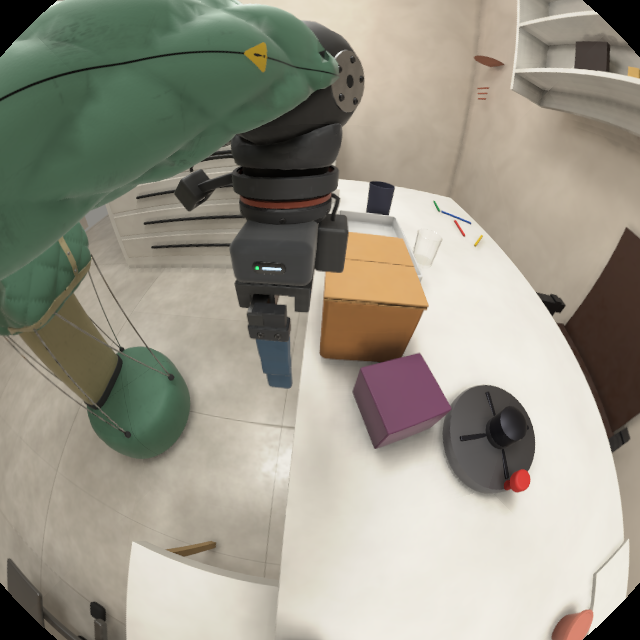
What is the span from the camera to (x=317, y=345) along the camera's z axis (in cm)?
39.7

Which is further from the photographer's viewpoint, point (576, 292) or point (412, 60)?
point (412, 60)

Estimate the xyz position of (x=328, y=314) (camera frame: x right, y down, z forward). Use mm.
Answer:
(10, -7, 308)

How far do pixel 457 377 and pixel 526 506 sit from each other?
252 millimetres

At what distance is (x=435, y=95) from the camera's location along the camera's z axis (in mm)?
1338

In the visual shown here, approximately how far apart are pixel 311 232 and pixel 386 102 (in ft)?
7.471

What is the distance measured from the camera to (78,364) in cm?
61.5

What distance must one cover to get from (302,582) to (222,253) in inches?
72.29

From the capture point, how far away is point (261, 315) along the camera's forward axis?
0.141 m

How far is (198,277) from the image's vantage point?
5.569 ft

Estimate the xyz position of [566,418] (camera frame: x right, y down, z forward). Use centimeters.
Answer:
(48.1, 19.2, 28.7)

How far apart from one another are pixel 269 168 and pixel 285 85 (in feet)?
0.180

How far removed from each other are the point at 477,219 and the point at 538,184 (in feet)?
2.323

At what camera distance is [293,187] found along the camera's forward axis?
0.121m

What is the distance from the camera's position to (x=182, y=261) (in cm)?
173.9

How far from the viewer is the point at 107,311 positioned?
1.408 m

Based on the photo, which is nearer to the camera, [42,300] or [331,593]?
[331,593]

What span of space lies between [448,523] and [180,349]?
140.7 centimetres

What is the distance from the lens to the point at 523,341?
42.3 cm

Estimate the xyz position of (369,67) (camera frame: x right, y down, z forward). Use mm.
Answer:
(400, -2039, 1244)

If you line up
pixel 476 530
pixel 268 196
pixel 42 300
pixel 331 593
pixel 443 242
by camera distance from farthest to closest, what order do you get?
pixel 443 242 > pixel 42 300 > pixel 476 530 > pixel 331 593 > pixel 268 196

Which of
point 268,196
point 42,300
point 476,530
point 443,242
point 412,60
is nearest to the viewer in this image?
point 268,196

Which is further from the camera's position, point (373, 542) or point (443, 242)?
point (443, 242)
